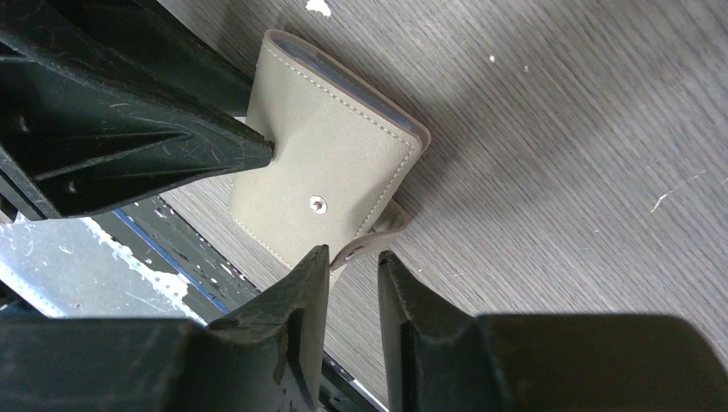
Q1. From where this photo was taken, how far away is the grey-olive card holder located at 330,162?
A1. 14.8 centimetres

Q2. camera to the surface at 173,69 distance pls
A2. 14.9 centimetres

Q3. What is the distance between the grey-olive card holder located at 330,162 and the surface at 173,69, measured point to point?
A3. 7.4 centimetres

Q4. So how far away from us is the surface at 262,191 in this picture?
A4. 17.2 centimetres

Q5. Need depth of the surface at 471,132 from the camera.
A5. 14.3 centimetres

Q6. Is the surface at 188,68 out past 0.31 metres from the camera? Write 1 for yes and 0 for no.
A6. 0

